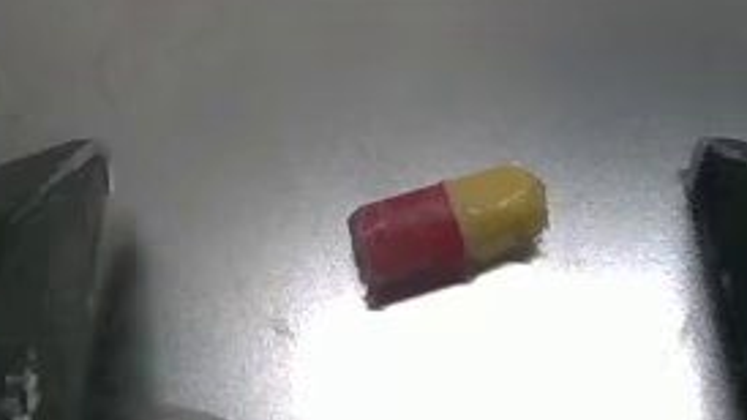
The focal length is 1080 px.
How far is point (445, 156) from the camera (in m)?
0.112
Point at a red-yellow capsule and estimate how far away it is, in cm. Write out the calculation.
Location: (440, 233)
Edges: (355, 258), (544, 203)
Span in pixels = √((544 - 355)² + (258 - 203)²) = 197 px
Actual span ≈ 1.9 cm
Distance from the camera = focal length · actual span / span in pixels = 1080 · 1.9 / 197 = 10.4 cm
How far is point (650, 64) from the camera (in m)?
0.115
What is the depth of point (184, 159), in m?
0.116
